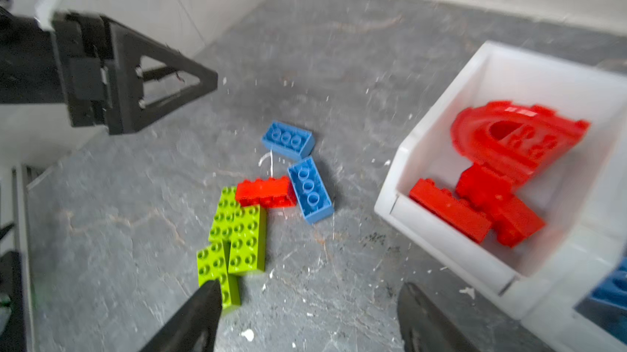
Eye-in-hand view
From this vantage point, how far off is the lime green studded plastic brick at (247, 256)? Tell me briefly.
Looks like 9.8 inches.
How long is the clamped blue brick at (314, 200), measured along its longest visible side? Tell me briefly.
Roughly 2.7 inches.
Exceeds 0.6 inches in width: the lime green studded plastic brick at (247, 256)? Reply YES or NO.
YES.
